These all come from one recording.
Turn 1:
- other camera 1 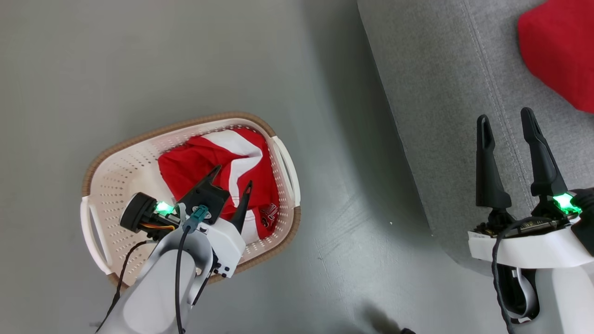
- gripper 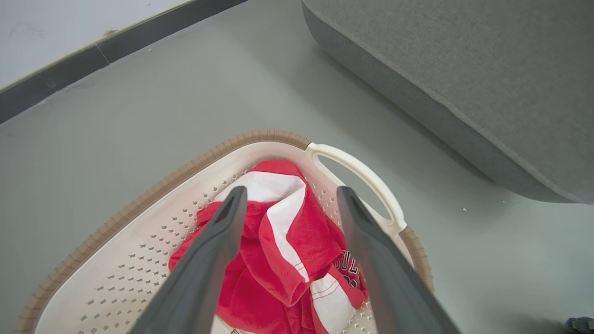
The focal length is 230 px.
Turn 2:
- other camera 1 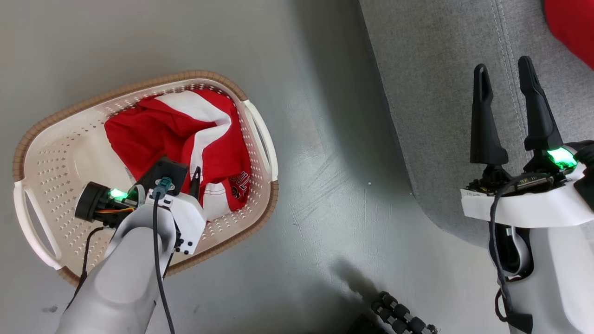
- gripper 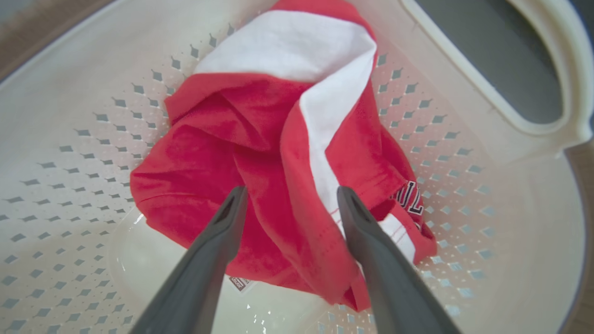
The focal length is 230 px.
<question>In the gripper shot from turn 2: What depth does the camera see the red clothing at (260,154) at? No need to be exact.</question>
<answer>The depth is 17 centimeters.</answer>
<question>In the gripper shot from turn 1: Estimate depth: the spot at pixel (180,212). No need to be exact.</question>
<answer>Estimated at 27 centimeters.</answer>
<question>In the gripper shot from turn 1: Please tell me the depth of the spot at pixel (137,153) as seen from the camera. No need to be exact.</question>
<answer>Approximately 42 centimeters.</answer>
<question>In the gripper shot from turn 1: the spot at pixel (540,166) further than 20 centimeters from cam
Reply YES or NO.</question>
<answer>YES</answer>
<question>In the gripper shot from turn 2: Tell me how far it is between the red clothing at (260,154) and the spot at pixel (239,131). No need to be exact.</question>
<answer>2 centimeters or so.</answer>
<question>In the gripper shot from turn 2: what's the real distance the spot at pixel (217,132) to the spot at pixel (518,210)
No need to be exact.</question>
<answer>It comes to 19 centimeters.</answer>
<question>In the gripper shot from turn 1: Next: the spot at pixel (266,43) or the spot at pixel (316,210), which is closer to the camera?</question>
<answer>The spot at pixel (316,210) is in front.</answer>
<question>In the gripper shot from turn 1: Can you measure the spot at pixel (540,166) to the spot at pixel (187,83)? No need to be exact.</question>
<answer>Close to 64 centimeters.</answer>
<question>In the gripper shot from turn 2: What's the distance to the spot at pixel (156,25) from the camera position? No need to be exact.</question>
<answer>I'd say 12 centimeters.</answer>
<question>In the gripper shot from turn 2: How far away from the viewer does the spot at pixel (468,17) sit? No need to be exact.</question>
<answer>It's roughly 30 centimeters from the lens.</answer>
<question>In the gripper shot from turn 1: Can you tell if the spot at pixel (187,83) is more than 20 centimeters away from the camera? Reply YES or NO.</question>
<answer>YES</answer>
